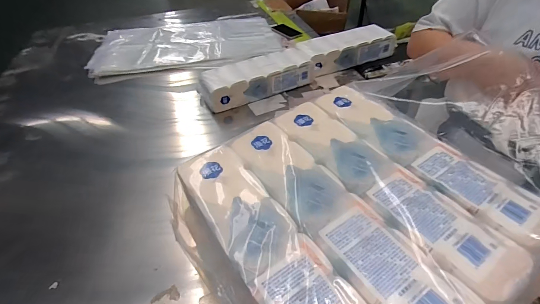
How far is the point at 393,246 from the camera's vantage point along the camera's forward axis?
0.340 m

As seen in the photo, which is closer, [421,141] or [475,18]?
[421,141]

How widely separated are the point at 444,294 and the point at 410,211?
0.102 metres

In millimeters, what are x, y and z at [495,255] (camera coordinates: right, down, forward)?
(251, 115, 327)

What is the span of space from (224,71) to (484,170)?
753 mm

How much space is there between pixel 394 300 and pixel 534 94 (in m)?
0.400

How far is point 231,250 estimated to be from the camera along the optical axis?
1.127 ft

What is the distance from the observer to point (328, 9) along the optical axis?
64.20 inches

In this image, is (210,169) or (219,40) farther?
(219,40)

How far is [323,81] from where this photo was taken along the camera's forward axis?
1073 mm

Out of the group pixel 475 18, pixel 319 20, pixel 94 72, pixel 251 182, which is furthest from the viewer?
pixel 319 20

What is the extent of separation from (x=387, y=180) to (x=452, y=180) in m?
0.088

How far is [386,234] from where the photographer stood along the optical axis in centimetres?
35.0

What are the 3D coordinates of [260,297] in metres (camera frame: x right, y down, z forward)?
(-0.010, 0.153, 0.308)

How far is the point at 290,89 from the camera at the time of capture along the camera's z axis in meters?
1.043

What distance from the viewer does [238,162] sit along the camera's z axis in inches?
17.62

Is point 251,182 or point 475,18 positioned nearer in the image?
point 251,182

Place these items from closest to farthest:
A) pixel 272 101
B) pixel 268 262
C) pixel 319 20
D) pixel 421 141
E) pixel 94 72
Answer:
pixel 268 262
pixel 421 141
pixel 272 101
pixel 94 72
pixel 319 20

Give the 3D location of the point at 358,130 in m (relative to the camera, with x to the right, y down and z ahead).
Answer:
(0.149, -0.036, 0.491)

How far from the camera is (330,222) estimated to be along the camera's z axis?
0.368 m

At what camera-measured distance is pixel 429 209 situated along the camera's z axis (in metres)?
0.373

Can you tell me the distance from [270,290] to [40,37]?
1.618 meters

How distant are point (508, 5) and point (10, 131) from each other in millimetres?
1441
